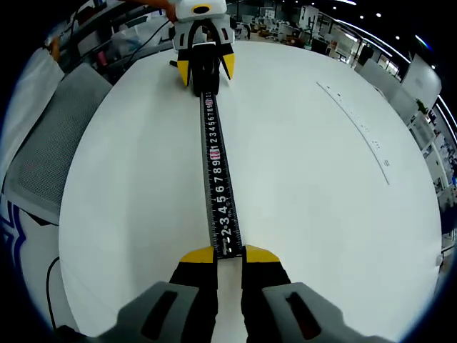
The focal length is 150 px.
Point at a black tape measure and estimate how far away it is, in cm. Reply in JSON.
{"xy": [223, 219], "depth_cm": 12.3}
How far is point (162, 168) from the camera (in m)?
0.162
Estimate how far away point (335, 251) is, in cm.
11.9
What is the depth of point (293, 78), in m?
0.280
